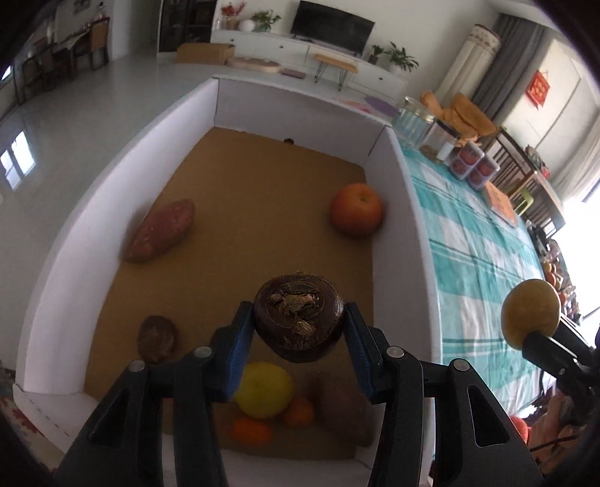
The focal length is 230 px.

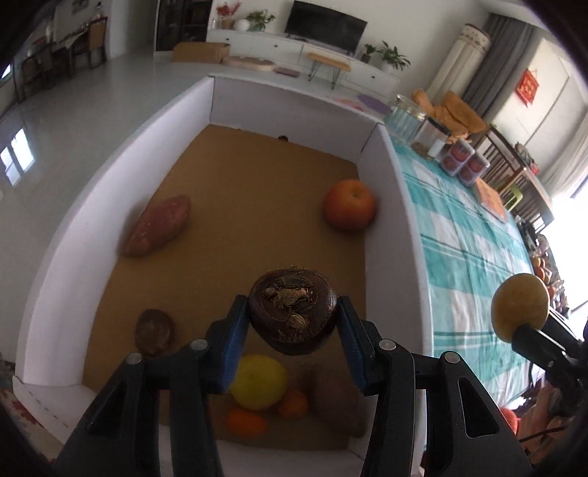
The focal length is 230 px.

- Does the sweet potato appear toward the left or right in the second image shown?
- Left.
